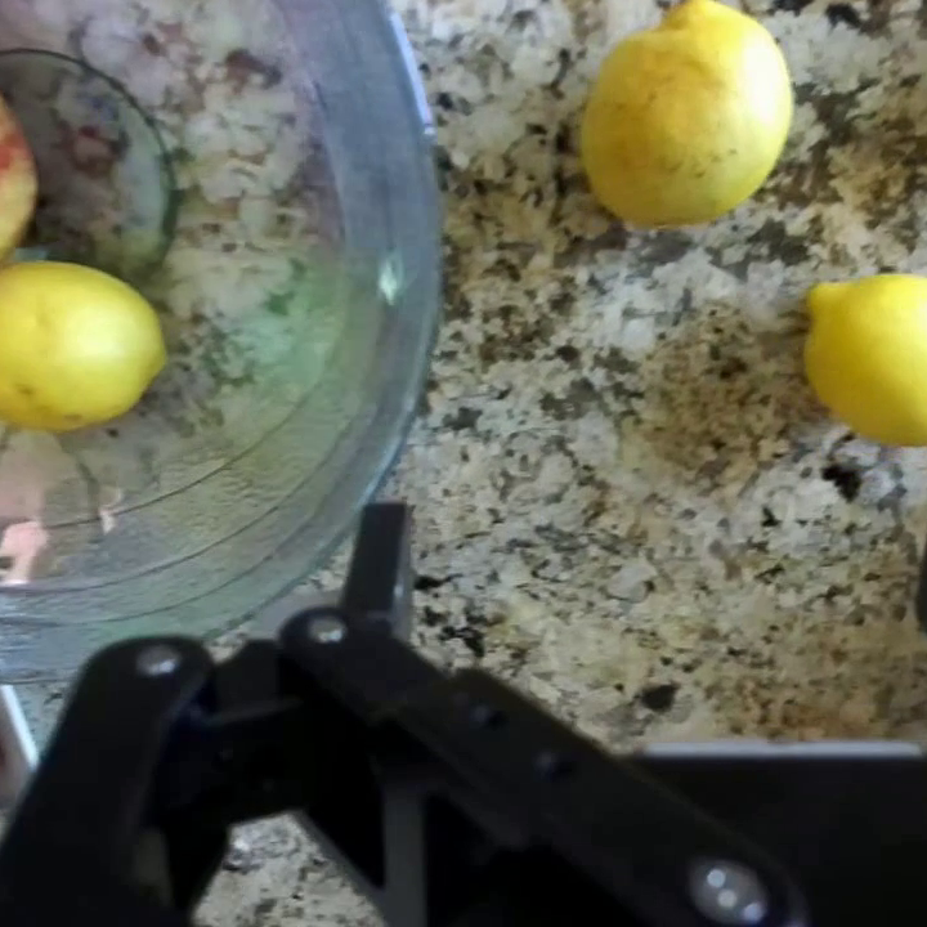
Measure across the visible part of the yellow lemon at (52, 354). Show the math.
Real size: about 5.6 cm
Opposite edges: (34, 428), (75, 264)
Apparent size = sqrt((75 - 34)^2 + (428 - 264)^2) = 169 px
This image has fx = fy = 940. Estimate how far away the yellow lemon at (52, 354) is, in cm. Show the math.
Distance from the camera = focal length * real size / apparent size = 940 * 5.6 / 169 = 31.1 cm
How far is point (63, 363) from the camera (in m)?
0.30
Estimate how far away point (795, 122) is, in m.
0.34
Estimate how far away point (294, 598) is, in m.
0.41
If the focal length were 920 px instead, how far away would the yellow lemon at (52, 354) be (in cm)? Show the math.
Distance from the camera = focal length * real size / apparent size = 920 * 5.6 / 169 = 30.5 cm
